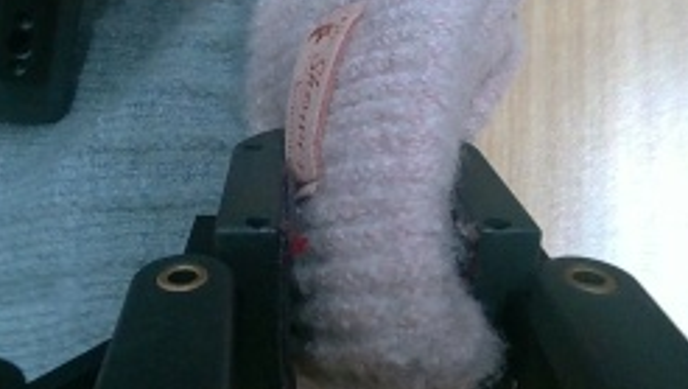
The real-world distance between the surface at x=602, y=158 and the grey knit glove at x=51, y=174 is approximately 119 millimeters.
The distance between the lens and the surface at x=653, y=247 is 128 millimeters.
Along the camera's viewing axis, the grey knit glove at x=51, y=174 is 124 millimeters out.
The depth of the surface at x=602, y=158 is 136 millimeters.
From the viewpoint of this photo, the surface at x=672, y=284 is 125 millimeters away.
The surface at x=57, y=183 and the surface at x=401, y=354 differ in depth, and the closer of them is the surface at x=401, y=354.
